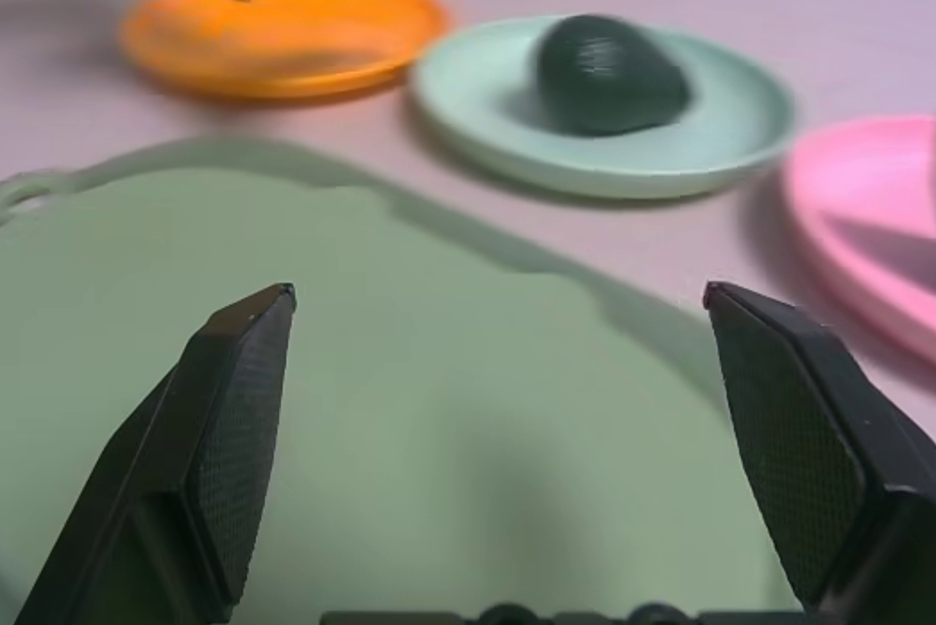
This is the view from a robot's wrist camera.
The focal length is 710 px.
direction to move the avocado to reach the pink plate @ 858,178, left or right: right
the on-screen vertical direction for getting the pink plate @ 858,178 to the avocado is up
